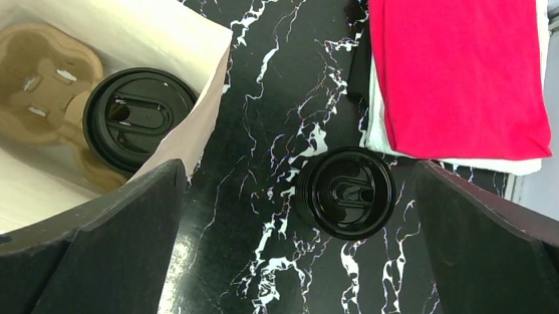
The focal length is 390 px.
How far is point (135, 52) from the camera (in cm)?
31.5
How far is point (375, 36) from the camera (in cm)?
46.4
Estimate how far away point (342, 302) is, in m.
0.43
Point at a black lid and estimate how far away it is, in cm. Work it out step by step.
Pixel: (136, 104)
Edges: (96, 151), (167, 73)
Size in the image = √((167 − 96)² + (151 − 73)²) = 105 px
Real size ≈ 7.8 cm
Distance = focal length × real size / size in the image = 390 × 7.8 / 105 = 29.0 cm
